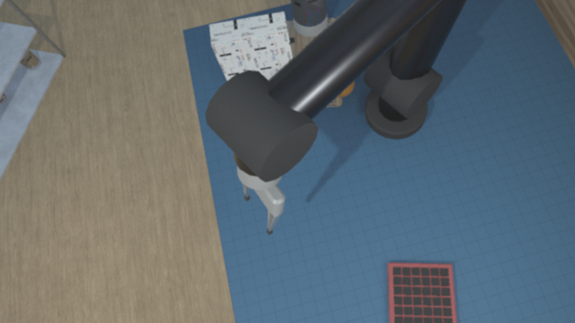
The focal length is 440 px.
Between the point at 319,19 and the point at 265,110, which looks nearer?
the point at 265,110

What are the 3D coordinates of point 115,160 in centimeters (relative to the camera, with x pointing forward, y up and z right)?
(178.6, 0.6, -67.2)

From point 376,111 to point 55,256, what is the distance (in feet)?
4.319

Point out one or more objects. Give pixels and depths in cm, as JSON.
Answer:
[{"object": "box", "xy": [251, 44], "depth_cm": 92.0}]

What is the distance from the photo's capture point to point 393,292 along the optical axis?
0.881 metres

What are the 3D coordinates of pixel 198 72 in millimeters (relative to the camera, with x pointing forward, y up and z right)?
(1143, 229, -225)

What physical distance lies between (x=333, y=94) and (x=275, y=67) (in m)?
0.416

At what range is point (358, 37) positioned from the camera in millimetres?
599

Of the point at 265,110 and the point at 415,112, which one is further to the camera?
the point at 415,112

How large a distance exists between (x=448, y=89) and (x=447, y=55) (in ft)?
0.315

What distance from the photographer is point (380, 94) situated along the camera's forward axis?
0.906 metres

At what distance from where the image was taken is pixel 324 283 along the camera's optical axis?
3.009ft

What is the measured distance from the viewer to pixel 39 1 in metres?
2.138

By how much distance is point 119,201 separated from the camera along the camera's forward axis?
172.1 cm

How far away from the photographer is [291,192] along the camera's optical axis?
997 mm

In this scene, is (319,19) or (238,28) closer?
(238,28)

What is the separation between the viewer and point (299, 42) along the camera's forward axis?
1141mm

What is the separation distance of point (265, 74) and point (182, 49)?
1043mm
